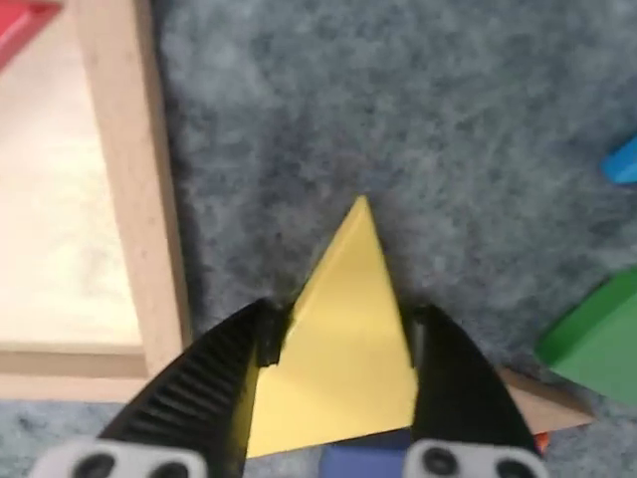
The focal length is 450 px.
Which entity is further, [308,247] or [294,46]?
[308,247]

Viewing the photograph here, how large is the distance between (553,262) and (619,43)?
0.156ft

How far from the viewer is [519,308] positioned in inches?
4.41

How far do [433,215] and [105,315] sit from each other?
0.084m

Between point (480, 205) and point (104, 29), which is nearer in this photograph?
point (104, 29)

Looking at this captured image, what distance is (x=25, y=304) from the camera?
4.45 inches

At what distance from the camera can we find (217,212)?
9.9cm

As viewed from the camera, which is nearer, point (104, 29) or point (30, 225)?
point (104, 29)

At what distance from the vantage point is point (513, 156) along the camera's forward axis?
90 mm

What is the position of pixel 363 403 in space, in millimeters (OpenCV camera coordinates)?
(14, 48, 129)

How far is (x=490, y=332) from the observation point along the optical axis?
0.117m

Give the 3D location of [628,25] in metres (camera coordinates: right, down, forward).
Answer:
(0.053, -0.035, 0.075)

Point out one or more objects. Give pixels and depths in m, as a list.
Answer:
- yellow triangle (343, 369): 0.121 m

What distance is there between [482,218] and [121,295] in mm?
86

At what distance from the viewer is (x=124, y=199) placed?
0.091 m

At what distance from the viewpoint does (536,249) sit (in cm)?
10.2

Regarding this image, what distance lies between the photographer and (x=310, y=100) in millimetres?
85

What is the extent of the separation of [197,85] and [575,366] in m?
0.114
